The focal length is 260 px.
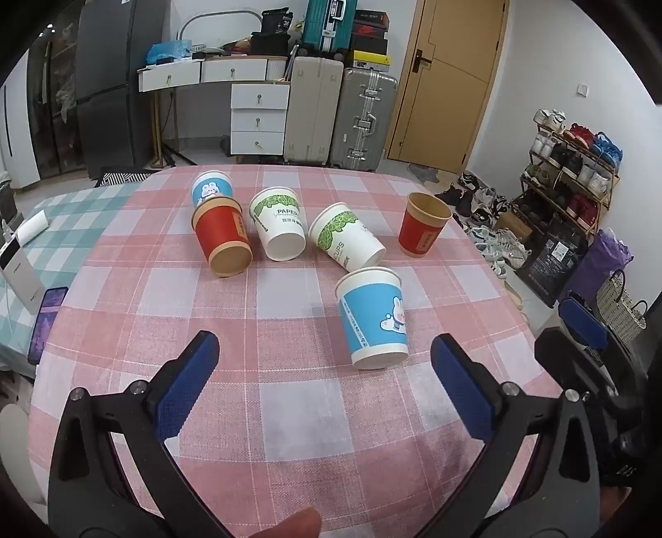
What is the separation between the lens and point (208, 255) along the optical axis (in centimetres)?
27.3

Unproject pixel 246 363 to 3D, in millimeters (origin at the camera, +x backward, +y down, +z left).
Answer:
(-224, 98, 75)

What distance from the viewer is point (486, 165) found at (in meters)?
2.139

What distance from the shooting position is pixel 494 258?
42.23 inches

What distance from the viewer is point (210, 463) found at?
0.145 meters

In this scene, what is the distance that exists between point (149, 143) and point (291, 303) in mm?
1929

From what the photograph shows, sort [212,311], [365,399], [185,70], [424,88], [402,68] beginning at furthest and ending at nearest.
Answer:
[424,88] → [402,68] → [185,70] → [212,311] → [365,399]

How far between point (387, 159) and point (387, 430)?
2.415 meters

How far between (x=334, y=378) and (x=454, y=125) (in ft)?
8.675

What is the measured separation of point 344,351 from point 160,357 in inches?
7.50

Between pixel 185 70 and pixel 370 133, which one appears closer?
pixel 185 70

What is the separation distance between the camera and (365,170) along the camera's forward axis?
5.500 feet

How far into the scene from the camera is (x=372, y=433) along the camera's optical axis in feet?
0.623

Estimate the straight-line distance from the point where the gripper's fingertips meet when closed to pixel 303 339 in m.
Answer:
0.135

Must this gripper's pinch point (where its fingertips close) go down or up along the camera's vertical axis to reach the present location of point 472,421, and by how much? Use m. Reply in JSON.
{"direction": "down", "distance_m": 0.020}

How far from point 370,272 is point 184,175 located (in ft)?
1.577

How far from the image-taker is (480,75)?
1.640 metres

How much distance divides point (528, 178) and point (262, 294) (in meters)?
1.989

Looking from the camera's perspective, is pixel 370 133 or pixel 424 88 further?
pixel 424 88

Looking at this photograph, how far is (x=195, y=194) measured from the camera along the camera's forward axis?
1.122 feet

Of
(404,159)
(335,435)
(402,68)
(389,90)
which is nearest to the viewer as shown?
(335,435)

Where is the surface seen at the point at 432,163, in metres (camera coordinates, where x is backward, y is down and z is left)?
(-2.296, -0.996, -1.099)

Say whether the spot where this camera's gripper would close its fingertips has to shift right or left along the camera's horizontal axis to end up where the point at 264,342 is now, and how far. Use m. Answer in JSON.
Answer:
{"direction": "left", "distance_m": 0.061}

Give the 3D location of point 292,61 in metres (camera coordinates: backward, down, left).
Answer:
(-1.168, -1.190, 0.192)

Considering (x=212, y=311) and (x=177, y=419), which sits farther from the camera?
(x=212, y=311)

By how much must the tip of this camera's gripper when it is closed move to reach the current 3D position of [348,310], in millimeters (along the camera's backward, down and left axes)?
(-107, 11, -23)

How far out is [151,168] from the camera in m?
1.459
